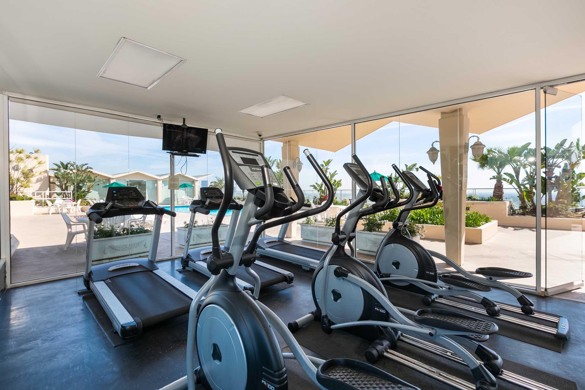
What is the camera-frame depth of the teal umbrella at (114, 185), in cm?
434.8
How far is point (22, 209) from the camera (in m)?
3.639
